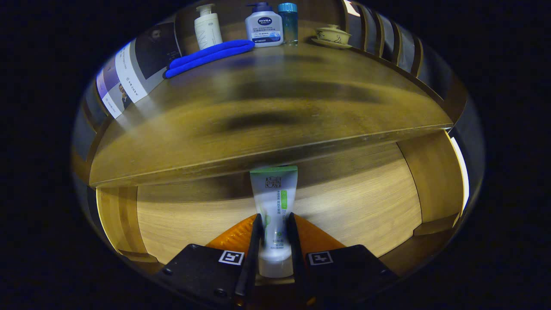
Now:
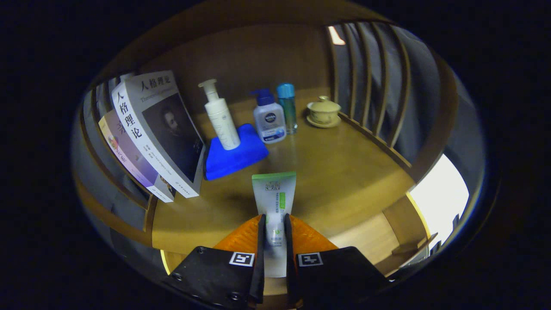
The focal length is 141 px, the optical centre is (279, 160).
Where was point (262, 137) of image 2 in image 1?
[251, 38]
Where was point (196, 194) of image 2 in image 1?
[145, 94]
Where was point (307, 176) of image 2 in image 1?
[304, 61]
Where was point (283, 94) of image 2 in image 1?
[284, 9]
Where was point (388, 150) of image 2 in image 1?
[412, 78]
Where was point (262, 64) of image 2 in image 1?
out of view
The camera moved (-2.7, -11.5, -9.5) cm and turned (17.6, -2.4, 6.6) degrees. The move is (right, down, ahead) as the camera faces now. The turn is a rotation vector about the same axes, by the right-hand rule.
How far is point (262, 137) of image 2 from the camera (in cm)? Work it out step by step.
Match in image 1: (251, 38)
Lens distortion: too large to triangulate
Depth by eye ≈ 30.0 cm
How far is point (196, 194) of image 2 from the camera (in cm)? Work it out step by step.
Match in image 1: (145, 94)
Lens distortion: too large to triangulate
Depth by eye ≈ 22.5 cm
